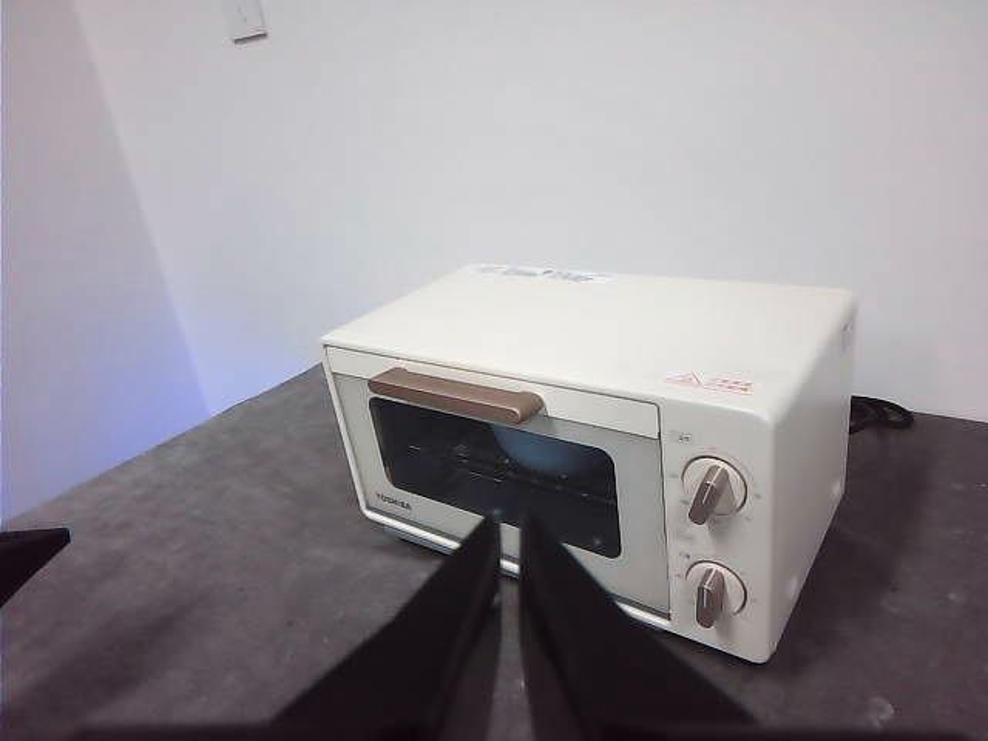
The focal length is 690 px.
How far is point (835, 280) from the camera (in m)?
0.708
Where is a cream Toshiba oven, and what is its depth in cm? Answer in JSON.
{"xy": [659, 416], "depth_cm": 40.2}
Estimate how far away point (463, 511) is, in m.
0.549
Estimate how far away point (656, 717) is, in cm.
6.6
